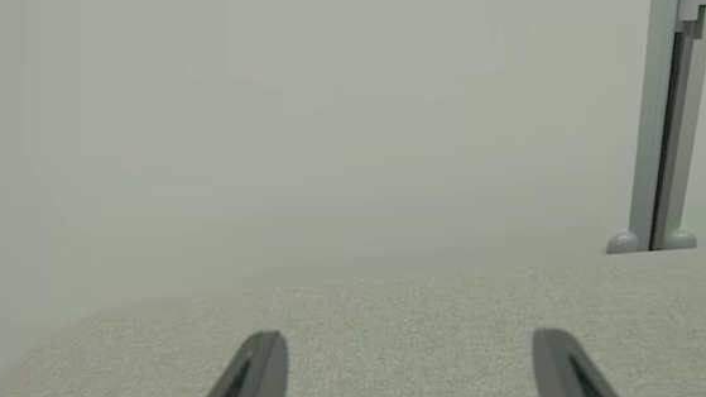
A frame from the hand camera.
depth of the point at 196,67 (inches): 30
the point at 302,58 camera depth (inches): 29
nearest to cam (the point at 205,345|the point at 299,269): point at 205,345
the point at 589,187 depth value (inches): 30
